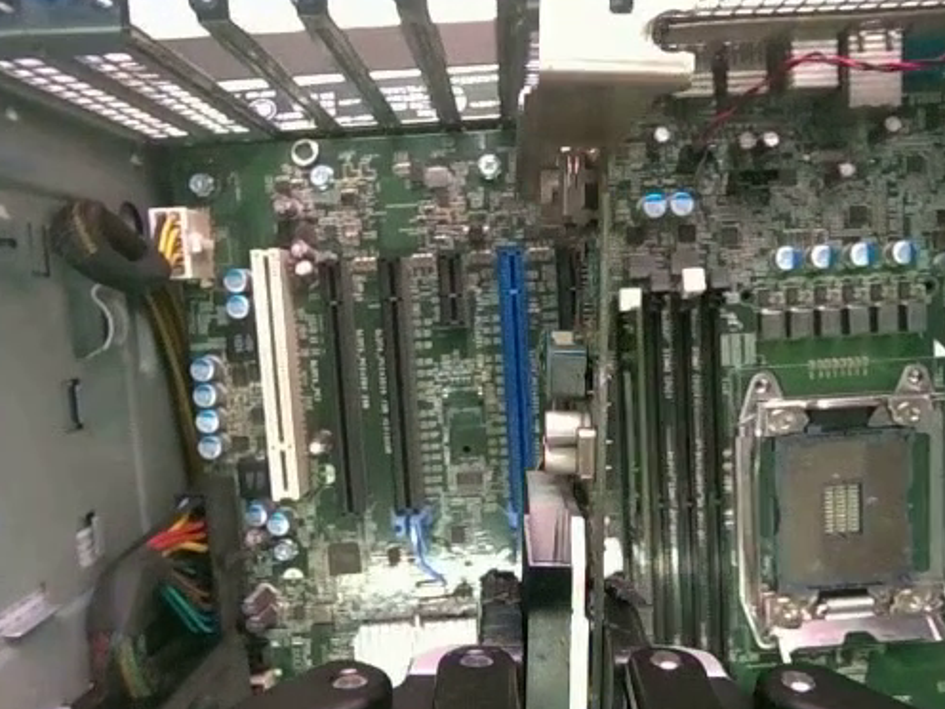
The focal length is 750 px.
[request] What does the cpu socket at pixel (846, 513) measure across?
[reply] Looks like 7.7 centimetres.
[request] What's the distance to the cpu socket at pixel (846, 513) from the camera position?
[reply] About 27.4 centimetres from the camera.
